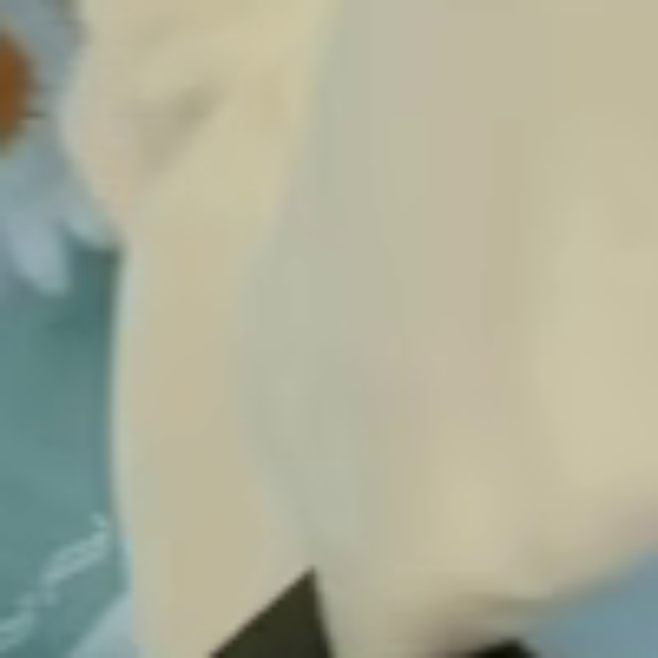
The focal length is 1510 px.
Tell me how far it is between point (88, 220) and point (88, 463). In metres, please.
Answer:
0.077 m
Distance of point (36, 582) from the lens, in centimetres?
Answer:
47.7 cm
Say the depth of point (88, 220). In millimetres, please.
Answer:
445 mm
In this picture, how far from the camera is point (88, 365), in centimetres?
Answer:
45.7 cm
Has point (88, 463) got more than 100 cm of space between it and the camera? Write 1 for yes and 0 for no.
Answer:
0
